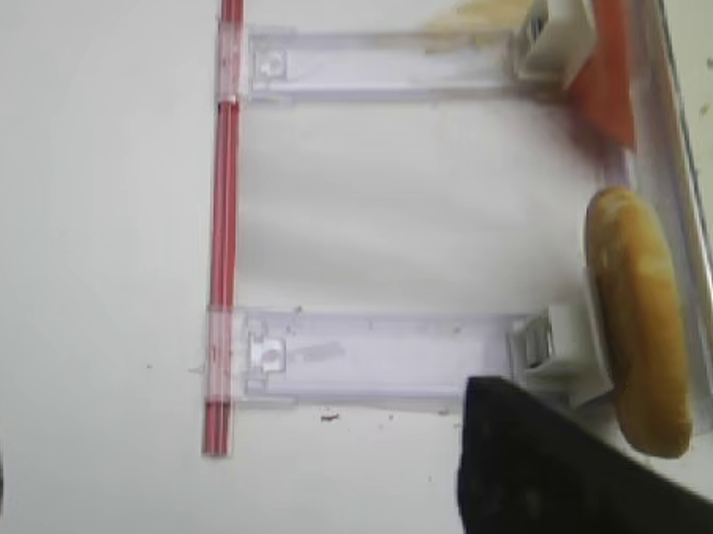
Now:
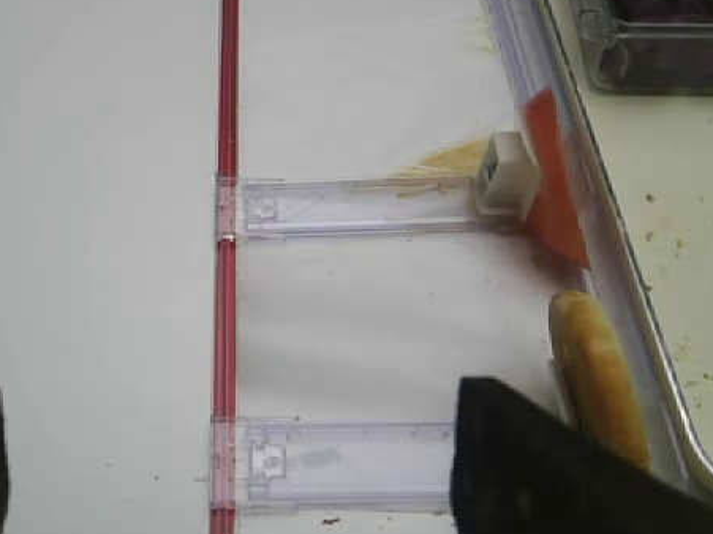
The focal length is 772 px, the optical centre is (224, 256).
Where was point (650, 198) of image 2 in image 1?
[711, 63]
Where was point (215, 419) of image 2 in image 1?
[212, 308]
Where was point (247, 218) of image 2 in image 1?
[252, 76]
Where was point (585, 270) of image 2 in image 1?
[628, 150]
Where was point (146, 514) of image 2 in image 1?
[136, 405]
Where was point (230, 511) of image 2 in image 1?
[225, 404]
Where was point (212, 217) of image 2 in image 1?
[213, 73]
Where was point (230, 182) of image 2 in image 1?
[233, 30]
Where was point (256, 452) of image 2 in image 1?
[255, 345]
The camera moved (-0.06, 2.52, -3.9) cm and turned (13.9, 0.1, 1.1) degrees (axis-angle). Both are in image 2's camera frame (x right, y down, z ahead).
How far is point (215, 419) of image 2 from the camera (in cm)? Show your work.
In image 1: (212, 308)
Lens distortion: small
Without the rotation = (212, 308) rotated by (-13.9, -0.1, -1.1) degrees = (213, 503)
Shift in y = 503 - 419 = 84 px
Pixels from centre = 503 - 256 = 247 px
Depth = (focal length · move down - pixels from centre · move ahead) / shift = (772 · 2.52 - 247 · (-3.9)) / 84 = (1945.44 - (-963.3)) / 84 = 2908.74 / 84 = 34.6 cm
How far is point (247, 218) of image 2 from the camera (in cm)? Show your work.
In image 1: (252, 76)
Lens distortion: small
Without the rotation = (252, 76) rotated by (-13.9, -0.1, -1.1) degrees = (248, 266)
Shift in y = 266 - 218 = 48 px
Pixels from centre = 266 - 256 = 10 px
Depth = (focal length · move down - pixels from centre · move ahead) / shift = (772 · 2.52 - 10 · (-3.9)) / 48 = (1945.44 - (-39)) / 48 = 1984.44 / 48 = 41.3 cm
